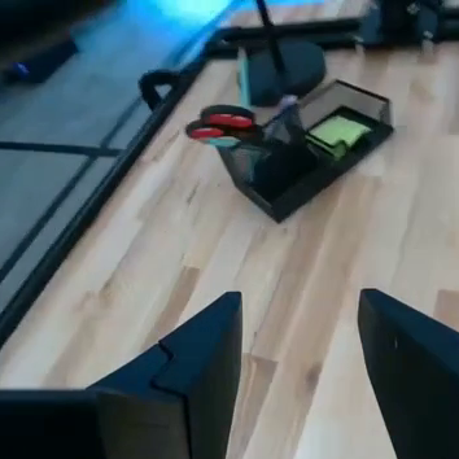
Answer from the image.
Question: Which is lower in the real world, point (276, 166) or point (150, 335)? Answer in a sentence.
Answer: Point (150, 335) is lower.

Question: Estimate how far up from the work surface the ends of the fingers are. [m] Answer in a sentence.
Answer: I'd estimate 0.296 m.

